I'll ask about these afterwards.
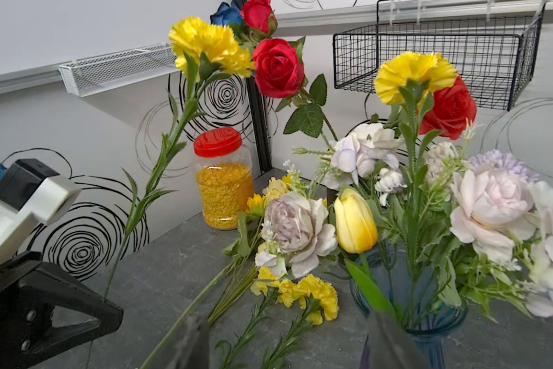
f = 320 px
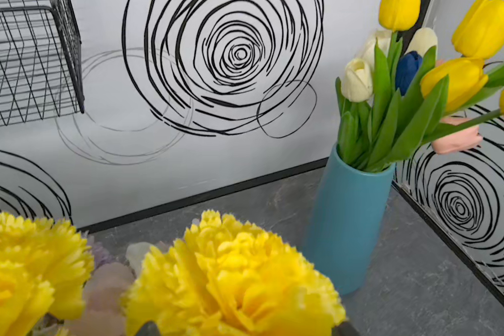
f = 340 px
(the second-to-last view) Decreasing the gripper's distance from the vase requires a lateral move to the right.
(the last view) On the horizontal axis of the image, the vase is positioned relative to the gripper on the right.
